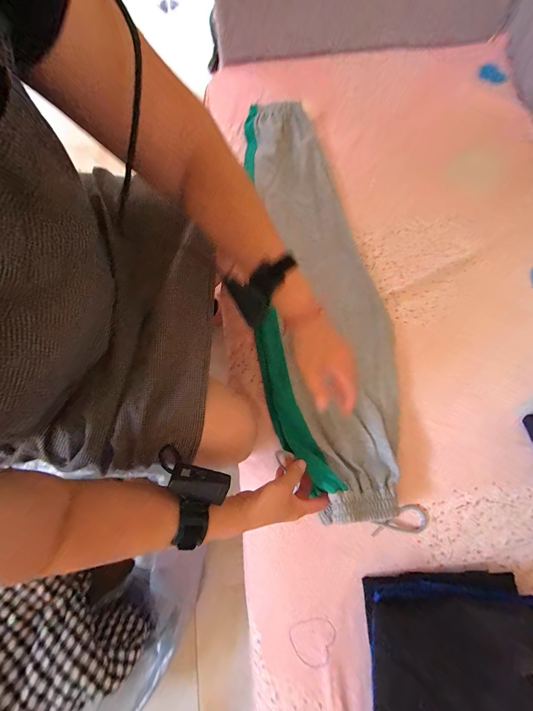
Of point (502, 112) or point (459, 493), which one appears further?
point (502, 112)

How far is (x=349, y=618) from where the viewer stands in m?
0.444

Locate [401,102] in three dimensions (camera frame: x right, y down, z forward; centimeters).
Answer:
(33.3, -62.3, 68.5)

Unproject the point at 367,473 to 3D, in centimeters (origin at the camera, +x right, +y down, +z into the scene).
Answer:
(16.4, 19.0, 45.1)

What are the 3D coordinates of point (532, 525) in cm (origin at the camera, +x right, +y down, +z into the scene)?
(45.7, 29.2, 47.9)

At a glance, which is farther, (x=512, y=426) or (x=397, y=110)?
(x=397, y=110)

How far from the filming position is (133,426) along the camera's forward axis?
1.179 feet

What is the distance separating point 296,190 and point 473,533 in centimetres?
74.7

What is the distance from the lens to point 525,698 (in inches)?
14.66

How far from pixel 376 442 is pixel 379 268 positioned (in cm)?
36.1

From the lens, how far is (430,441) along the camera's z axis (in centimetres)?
51.8

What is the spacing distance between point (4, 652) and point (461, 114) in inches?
58.22

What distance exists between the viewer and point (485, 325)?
1.852 ft

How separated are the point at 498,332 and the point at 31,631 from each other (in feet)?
3.534

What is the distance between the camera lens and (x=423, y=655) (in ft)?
1.343

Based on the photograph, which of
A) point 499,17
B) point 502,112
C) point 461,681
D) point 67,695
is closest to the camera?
point 461,681

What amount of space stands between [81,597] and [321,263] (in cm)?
85.7

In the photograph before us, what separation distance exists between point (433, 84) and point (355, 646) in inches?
46.05

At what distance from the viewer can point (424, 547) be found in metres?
0.474

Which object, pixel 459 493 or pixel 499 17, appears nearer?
pixel 459 493

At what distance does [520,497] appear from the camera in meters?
0.486

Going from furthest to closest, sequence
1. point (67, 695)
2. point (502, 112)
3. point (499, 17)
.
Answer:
1. point (499, 17)
2. point (502, 112)
3. point (67, 695)

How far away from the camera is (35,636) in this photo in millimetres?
523
